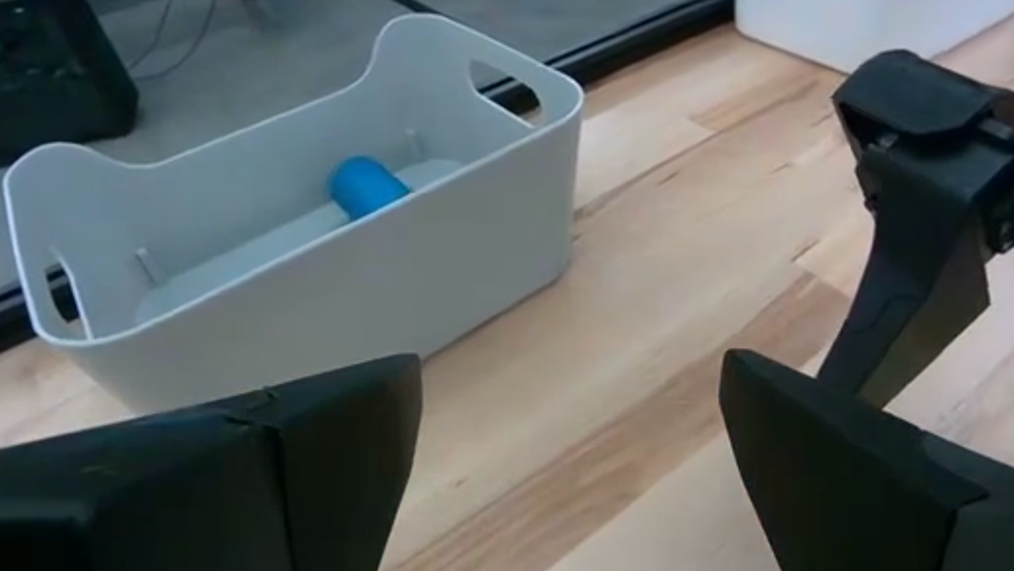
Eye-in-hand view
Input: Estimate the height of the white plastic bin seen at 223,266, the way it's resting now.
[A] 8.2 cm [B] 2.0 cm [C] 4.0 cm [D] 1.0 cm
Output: A
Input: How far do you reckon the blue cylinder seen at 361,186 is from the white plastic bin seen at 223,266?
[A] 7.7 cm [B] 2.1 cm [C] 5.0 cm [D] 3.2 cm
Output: A
